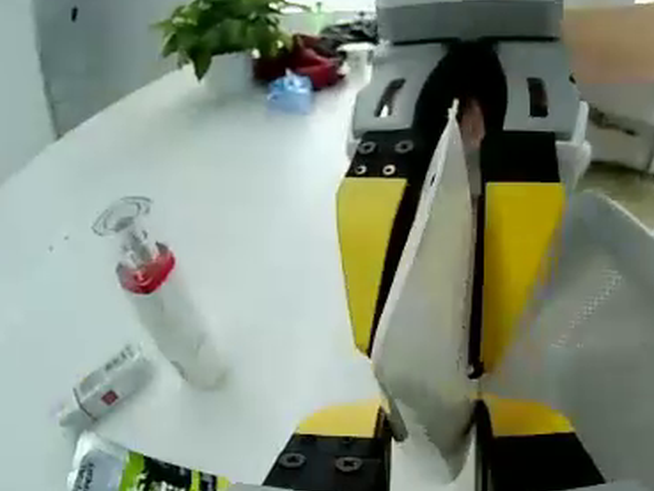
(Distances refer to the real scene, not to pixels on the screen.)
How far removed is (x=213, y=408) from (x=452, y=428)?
24.6 centimetres

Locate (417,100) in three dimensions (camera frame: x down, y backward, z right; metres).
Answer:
(-0.052, -0.124, 0.030)

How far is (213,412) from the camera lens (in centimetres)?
28.1

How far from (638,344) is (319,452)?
0.691 feet

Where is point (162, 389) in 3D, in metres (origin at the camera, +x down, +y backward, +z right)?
(0.125, -0.299, -0.155)

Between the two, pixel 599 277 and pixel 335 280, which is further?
pixel 335 280

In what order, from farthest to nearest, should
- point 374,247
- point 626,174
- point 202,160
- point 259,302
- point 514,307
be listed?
point 626,174, point 202,160, point 259,302, point 374,247, point 514,307

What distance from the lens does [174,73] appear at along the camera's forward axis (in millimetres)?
1374

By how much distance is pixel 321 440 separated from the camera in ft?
0.29

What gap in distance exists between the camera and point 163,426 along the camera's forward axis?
270 mm

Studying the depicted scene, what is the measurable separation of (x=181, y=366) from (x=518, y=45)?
298 mm

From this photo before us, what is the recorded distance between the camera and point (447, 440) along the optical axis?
9.2 cm

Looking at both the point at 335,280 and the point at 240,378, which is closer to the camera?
the point at 240,378

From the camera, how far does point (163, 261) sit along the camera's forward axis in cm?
23.2

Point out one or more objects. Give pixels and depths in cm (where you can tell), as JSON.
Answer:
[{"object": "white red-collared pump bottle", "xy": [163, 309], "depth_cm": 23.4}, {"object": "flat white squeeze tube", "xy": [428, 309]}]

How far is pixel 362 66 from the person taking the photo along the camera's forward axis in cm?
106.0

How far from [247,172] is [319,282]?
0.28 metres

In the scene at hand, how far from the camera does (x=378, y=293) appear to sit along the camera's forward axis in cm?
9.3
